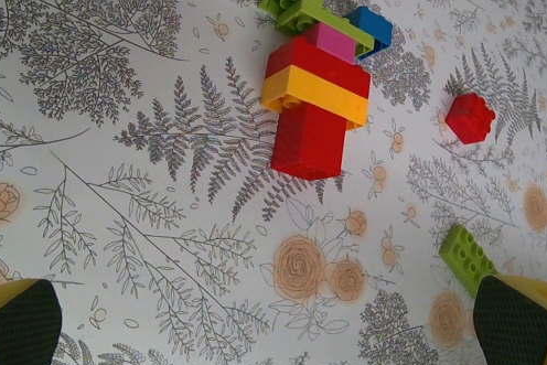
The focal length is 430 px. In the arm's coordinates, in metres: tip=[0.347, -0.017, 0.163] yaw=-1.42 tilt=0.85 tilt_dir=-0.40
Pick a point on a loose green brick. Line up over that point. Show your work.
Loose green brick: at (468, 258)
Where the gripper would land: (114, 270)
Gap right in the image ≈ 0.272 m
Gap up in the image ≈ 0.000 m
Image right, in the arm's axes = (cos(yaw), sin(yaw)) = (cos(-1.42), sin(-1.42)) = (0.150, -0.989)
Image up, in the arm's axes = (-sin(yaw), cos(yaw)) = (0.989, 0.150)
Move = gap right × image right + gap up × image up = 0.272 × (0.150, -0.989) + 0.000 × (0.989, 0.150) = (0.041, -0.269) m
Target = tip + move = (0.347, -0.017) + (0.041, -0.269) = (0.388, -0.286) m
Distance to move = √(0.041² + (-0.269)²) = 0.272 m
Lined up to begin with (within 0.02 m)? 0.272 ≥ 0.02, so no
